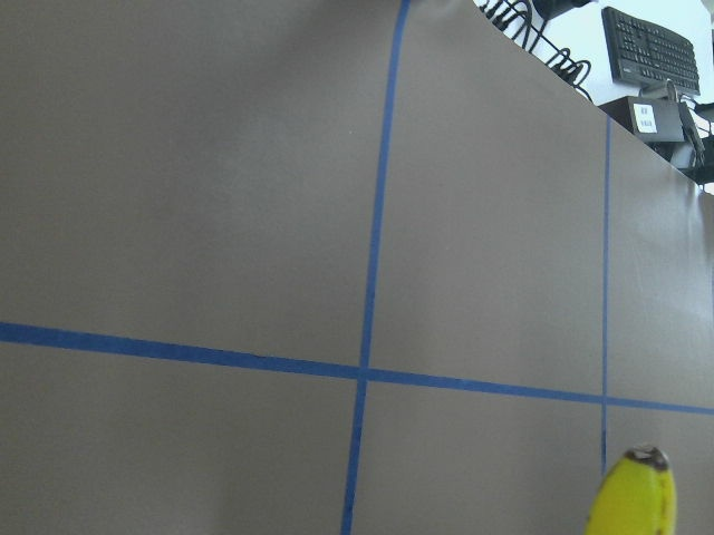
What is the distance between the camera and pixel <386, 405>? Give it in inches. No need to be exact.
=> About 17 in.
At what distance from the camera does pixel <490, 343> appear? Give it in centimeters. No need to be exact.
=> 53 cm.
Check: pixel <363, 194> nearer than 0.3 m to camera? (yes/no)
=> no
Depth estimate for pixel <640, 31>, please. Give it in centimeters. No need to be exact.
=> Approximately 92 cm.
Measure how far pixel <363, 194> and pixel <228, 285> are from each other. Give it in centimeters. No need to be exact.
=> They're about 15 cm apart.
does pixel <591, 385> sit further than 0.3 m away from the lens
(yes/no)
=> yes
